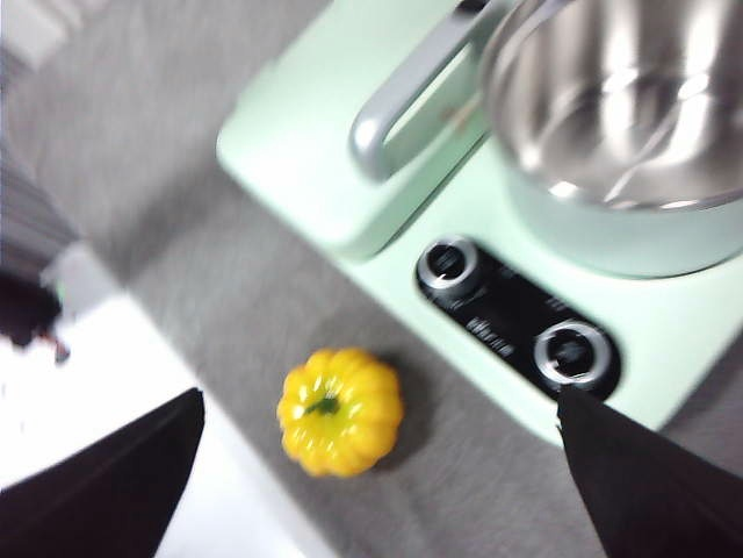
Input: The pumpkin — how wide is it in reality (centimetres)? Round it. Don't guess: give "absent" if it isn't shown.
Output: 8
